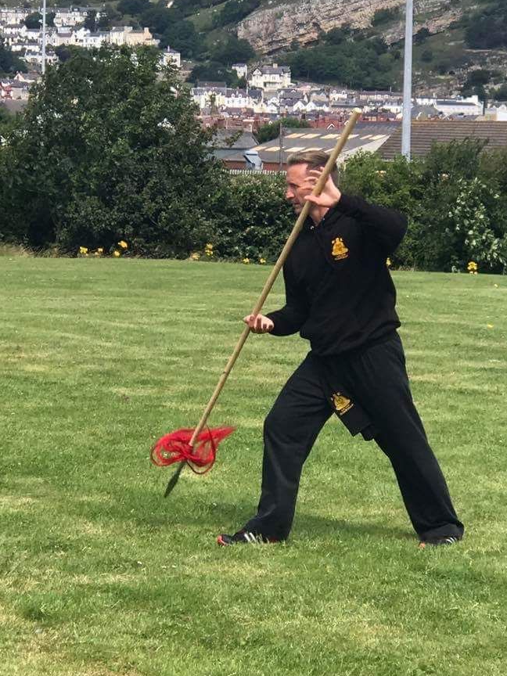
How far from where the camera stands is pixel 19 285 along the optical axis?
20.2 metres

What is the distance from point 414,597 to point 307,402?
135cm

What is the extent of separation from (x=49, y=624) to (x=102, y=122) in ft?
88.2

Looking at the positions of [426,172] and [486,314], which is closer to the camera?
[486,314]

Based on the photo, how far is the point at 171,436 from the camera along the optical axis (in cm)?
732

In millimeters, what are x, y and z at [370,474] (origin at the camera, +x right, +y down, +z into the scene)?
(821, 958, 8798)

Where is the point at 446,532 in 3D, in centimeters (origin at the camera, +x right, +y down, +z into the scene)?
(107, 108, 694)

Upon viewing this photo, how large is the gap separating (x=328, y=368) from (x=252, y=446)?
9.34 ft

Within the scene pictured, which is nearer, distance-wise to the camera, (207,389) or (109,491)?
(109,491)

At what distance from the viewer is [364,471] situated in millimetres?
8876

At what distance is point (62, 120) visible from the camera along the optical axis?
31.4 meters

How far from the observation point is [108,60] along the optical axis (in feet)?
107

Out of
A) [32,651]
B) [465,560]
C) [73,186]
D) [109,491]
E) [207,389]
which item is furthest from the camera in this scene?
[73,186]

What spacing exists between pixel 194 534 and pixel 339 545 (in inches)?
32.4

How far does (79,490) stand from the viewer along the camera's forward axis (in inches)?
315

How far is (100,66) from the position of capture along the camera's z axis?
3264cm

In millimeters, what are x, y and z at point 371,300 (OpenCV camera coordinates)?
(630, -199, 6722)

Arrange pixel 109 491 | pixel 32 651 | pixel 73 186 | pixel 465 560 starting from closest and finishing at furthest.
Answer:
pixel 32 651
pixel 465 560
pixel 109 491
pixel 73 186

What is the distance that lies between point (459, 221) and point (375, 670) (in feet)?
80.4

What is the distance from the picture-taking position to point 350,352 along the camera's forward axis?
671 cm

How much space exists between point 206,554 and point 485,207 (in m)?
23.7

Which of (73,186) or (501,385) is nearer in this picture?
(501,385)

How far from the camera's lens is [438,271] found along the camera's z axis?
29.4 m
